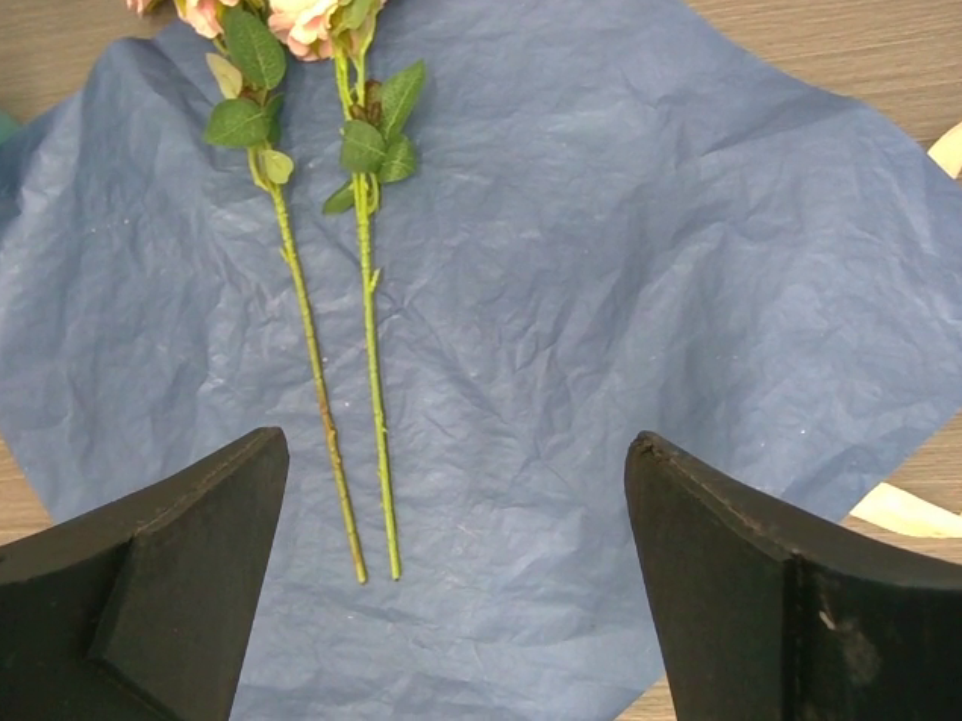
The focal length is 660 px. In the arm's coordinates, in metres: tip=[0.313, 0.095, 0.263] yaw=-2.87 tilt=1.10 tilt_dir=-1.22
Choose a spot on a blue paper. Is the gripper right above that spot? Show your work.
Blue paper: pixel (691, 262)
Spot straight below the gripper: (522, 485)
Offset right in the picture ≈ 0.103 m
Offset up in the picture ≈ 0.126 m
Picture right, in the arm's axes = (cos(yaw), sin(yaw)) = (cos(-2.87), sin(-2.87)) = (-0.963, -0.268)
Picture up, in the arm's axes = (-sin(yaw), cos(yaw)) = (0.268, -0.963)
Move = offset right × picture right + offset up × picture up = 0.103 × (-0.963, -0.268) + 0.126 × (0.268, -0.963) = (-0.065, -0.149) m
Target = tip + move = (0.313, 0.095) + (-0.065, -0.149) = (0.248, -0.054) m
Length of the move = √((-0.065)² + (-0.149)²) = 0.163 m
Lined up (within 0.02 m)? 0.163 ≥ 0.02, so no
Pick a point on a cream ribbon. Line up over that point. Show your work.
Cream ribbon: pixel (893, 509)
Spot straight below the gripper: (522, 485)
Offset right in the picture ≈ 0.193 m
Offset up in the picture ≈ -0.015 m
Picture right, in the arm's axes = (cos(yaw), sin(yaw)) = (cos(-2.87), sin(-2.87)) = (-0.963, -0.268)
Picture up, in the arm's axes = (-sin(yaw), cos(yaw)) = (0.268, -0.963)
Move = offset right × picture right + offset up × picture up = 0.193 × (-0.963, -0.268) + (-0.015) × (0.268, -0.963) = (-0.190, -0.037) m
Target = tip + move = (0.313, 0.095) + (-0.190, -0.037) = (0.123, 0.058) m
Length of the move = √((-0.190)² + (-0.037)²) = 0.194 m
Lined up already (within 0.02 m)? 0.194 ≥ 0.02, so no
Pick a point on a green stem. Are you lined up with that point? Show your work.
Green stem: pixel (268, 187)
Spot straight below the gripper: (522, 485)
Offset right in the picture ≈ -0.160 m
Offset up in the picture ≈ 0.193 m
Picture right, in the arm's axes = (cos(yaw), sin(yaw)) = (cos(-2.87), sin(-2.87)) = (-0.963, -0.268)
Picture up, in the arm's axes = (-sin(yaw), cos(yaw)) = (0.268, -0.963)
Move = offset right × picture right + offset up × picture up = -0.160 × (-0.963, -0.268) + 0.193 × (0.268, -0.963) = (0.206, -0.143) m
Target = tip + move = (0.313, 0.095) + (0.206, -0.143) = (0.519, -0.048) m
Length of the move = √(0.206² + (-0.143)²) = 0.251 m
Lined up (within 0.02 m)? 0.251 ≥ 0.02, so no
